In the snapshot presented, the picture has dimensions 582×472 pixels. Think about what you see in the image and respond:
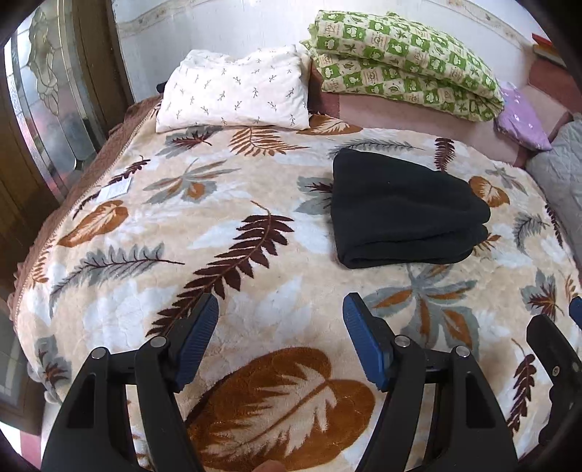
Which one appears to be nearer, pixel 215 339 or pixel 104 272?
pixel 215 339

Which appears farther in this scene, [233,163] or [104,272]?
[233,163]

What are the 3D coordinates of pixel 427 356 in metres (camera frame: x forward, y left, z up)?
(0.063, -0.057, -0.046)

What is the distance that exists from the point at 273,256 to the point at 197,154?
31.0 cm

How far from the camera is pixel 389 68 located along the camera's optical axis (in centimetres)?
34.6

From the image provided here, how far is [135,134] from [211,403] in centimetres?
64.6

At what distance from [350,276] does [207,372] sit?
0.531 ft

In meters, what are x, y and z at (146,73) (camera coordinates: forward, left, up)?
(0.724, 0.656, 0.807)

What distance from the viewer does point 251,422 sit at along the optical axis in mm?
125

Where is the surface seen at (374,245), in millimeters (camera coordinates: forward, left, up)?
(200, -89, -8)

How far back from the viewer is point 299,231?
258 mm

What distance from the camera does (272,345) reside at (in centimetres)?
17.2

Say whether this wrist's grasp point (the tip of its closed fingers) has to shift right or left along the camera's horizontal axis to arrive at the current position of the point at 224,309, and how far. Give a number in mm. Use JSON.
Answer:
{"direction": "left", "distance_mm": 51}

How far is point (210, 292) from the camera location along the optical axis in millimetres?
205

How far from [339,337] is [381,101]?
0.55 meters

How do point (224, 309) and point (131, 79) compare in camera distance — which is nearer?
point (224, 309)

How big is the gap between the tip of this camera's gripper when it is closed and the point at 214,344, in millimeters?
89

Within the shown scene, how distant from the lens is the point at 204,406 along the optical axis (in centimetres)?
13.1

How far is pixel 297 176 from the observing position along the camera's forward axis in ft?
1.11

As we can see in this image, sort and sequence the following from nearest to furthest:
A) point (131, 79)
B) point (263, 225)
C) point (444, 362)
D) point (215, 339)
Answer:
point (444, 362)
point (215, 339)
point (263, 225)
point (131, 79)

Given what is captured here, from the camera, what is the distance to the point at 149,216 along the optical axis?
0.944 feet

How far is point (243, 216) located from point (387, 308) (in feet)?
0.64

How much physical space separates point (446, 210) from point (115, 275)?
1.278ft

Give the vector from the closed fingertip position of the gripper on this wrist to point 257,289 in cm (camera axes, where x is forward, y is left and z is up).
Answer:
(7.9, 2.1, -1.5)

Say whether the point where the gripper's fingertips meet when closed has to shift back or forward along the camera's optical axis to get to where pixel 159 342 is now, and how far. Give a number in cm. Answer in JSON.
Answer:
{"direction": "back", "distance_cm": 6.1}

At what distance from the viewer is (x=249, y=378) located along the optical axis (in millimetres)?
151

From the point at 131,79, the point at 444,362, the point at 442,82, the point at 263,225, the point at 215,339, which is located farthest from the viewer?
the point at 131,79
